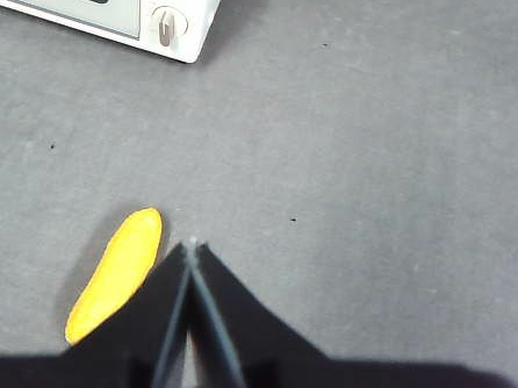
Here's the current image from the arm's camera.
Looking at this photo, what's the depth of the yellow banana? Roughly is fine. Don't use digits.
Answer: four hundred twenty-seven millimetres
